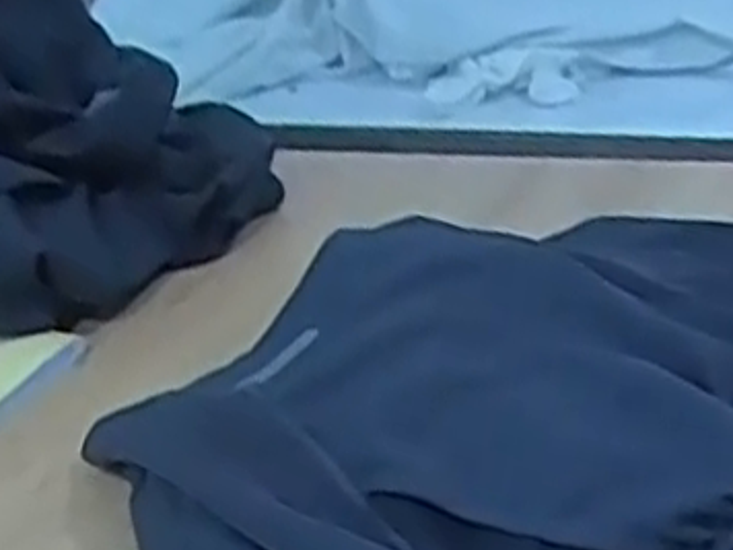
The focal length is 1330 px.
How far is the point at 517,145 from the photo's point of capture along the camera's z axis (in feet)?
3.652

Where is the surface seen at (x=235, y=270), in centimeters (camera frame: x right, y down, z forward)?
(-9.2, -0.2, 94.9)

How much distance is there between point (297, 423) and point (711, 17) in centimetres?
72.7

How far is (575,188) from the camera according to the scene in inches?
40.08

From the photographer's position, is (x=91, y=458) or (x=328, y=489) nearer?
(x=328, y=489)

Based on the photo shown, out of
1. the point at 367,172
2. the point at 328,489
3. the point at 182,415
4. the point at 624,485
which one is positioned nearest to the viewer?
the point at 624,485

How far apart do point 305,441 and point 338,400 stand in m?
0.030

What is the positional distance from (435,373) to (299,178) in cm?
50.4

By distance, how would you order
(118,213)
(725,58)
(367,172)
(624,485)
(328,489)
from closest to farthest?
1. (624,485)
2. (328,489)
3. (118,213)
4. (367,172)
5. (725,58)

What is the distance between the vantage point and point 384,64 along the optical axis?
4.178 ft

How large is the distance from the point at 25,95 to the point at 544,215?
1.303ft

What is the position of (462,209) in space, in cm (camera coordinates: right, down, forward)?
(7.7, -5.2, 108.2)

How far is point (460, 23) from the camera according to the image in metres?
1.239

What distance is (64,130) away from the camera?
0.929m

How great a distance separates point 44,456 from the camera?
72.7 cm

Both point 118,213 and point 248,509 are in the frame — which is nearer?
point 248,509

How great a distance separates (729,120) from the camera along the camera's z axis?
3.726ft

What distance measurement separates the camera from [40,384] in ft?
2.624

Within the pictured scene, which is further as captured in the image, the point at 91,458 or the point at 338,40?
the point at 338,40

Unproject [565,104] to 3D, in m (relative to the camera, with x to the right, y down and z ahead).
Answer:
(0.172, -0.146, 1.169)

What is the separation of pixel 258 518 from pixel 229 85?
0.789m

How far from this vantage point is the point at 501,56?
1.182 metres

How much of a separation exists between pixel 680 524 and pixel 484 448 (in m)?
0.096
